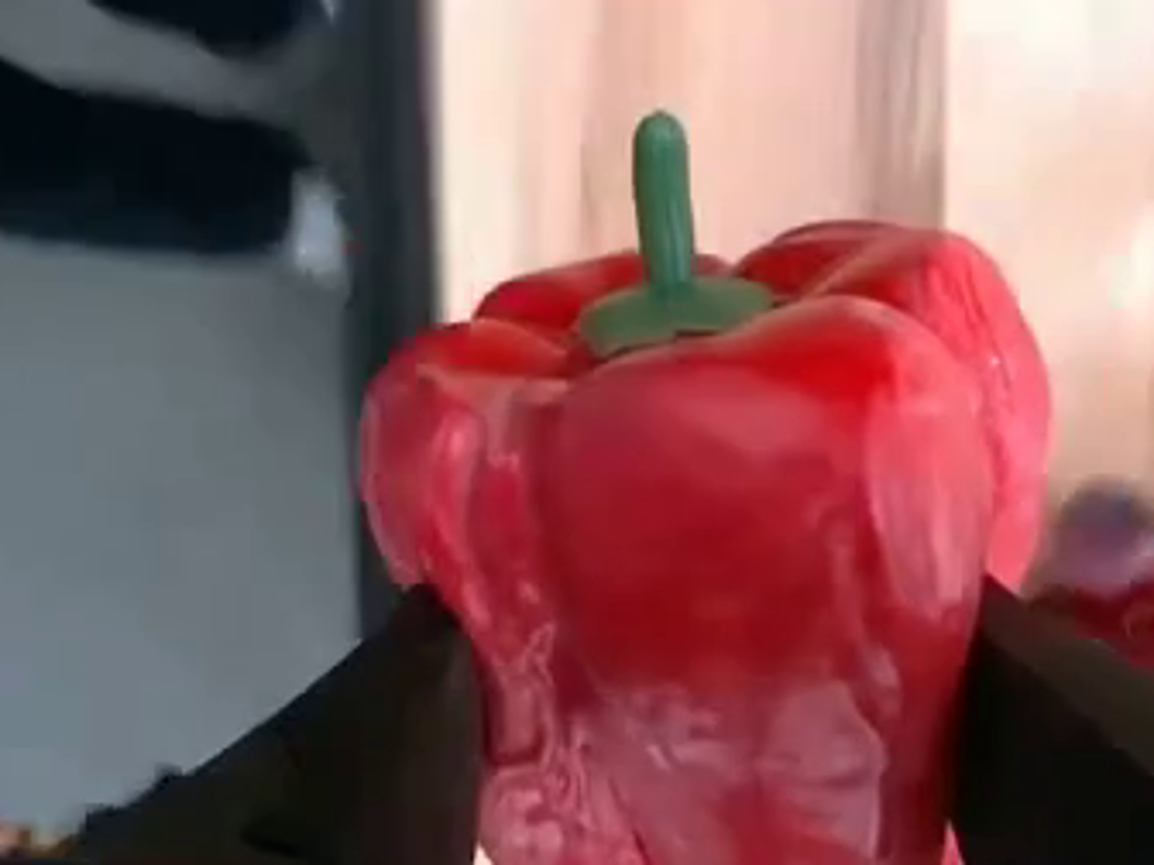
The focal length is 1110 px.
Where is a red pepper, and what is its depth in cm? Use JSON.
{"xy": [698, 454], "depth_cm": 7.7}
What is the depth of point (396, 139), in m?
0.215
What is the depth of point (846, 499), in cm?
7.5
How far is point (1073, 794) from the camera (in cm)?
7.2
